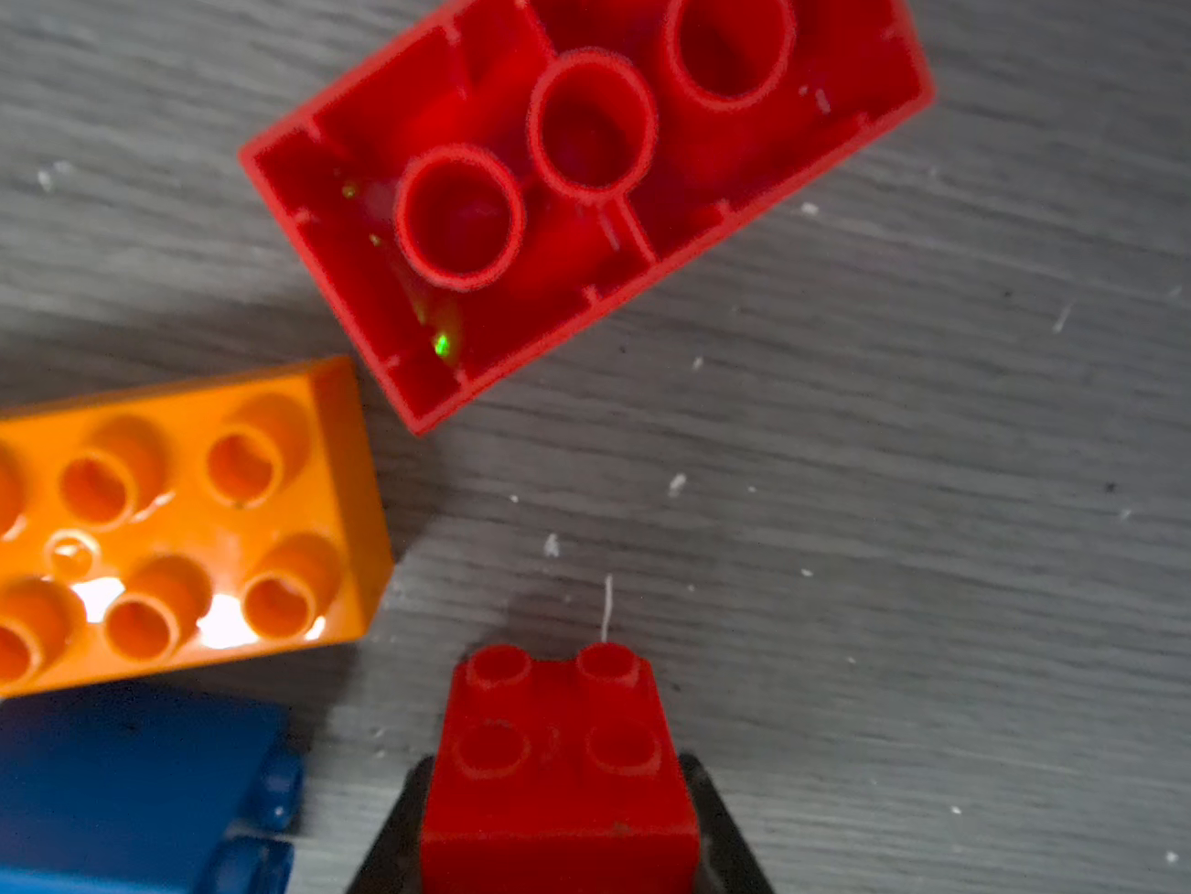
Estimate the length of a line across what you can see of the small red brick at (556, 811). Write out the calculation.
Physical span ≈ 3.1 cm
Opposite edges: (425, 811), (695, 811)
Apparent span = 695 − 425 = 270 px
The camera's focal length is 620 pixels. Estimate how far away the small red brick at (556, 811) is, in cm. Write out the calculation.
Distance = focal length × physical span / apparent span = 620 × 3.1 / 270 = 7.1 cm
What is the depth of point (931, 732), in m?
0.10
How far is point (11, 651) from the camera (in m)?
0.07
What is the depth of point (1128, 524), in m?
0.10
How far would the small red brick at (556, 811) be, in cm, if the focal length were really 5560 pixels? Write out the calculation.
Distance = focal length × physical span / apparent span = 5560 × 3.1 / 270 = 63.8 cm
